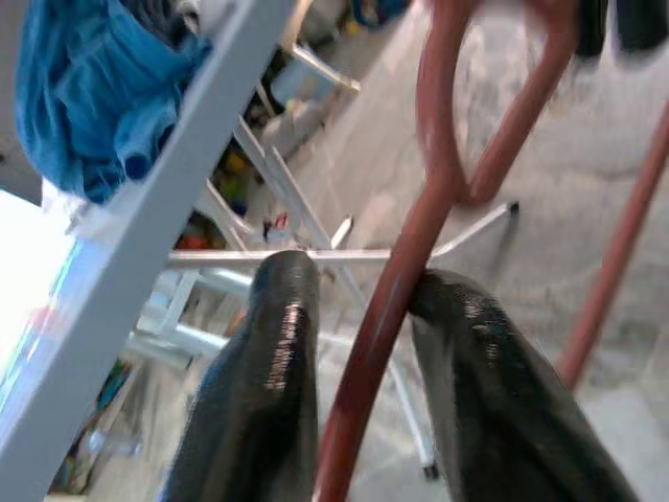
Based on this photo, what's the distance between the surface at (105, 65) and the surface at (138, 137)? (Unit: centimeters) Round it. 10cm
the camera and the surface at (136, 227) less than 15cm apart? No
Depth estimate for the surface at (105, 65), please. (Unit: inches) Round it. 16in
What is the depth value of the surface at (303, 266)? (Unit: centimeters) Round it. 8cm
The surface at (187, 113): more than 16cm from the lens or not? Yes
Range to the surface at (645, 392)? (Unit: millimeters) 682mm
